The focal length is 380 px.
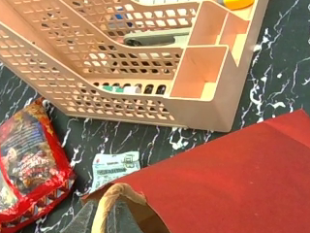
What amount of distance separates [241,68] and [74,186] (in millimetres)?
321

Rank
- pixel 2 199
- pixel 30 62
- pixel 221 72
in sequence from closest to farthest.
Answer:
pixel 221 72, pixel 30 62, pixel 2 199

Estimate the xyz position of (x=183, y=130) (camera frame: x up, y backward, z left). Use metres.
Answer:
(-0.022, -0.587, -0.043)

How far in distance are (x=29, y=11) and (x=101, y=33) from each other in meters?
0.115

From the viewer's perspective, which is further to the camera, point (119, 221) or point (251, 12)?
point (251, 12)

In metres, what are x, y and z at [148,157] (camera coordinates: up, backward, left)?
(-0.064, -0.590, 0.010)

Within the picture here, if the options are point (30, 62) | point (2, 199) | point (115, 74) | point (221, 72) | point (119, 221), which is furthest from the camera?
point (115, 74)

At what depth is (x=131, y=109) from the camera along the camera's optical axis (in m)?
0.599

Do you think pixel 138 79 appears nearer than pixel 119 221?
No

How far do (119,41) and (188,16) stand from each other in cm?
14.7

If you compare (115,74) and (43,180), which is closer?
(43,180)

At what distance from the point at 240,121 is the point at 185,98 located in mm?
85

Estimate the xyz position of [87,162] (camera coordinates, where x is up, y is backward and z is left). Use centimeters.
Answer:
(-7.8, -63.9, 11.5)

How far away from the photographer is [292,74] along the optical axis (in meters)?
0.558

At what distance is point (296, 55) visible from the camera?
570mm

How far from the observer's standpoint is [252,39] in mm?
596

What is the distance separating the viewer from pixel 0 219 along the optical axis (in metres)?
0.598

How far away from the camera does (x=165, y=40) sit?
65.3 centimetres

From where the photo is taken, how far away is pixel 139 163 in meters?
0.591

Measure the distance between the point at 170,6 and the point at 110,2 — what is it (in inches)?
4.00

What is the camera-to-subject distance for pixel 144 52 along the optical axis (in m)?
0.593

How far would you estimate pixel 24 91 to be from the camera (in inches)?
31.82

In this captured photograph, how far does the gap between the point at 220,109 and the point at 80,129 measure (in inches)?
10.97
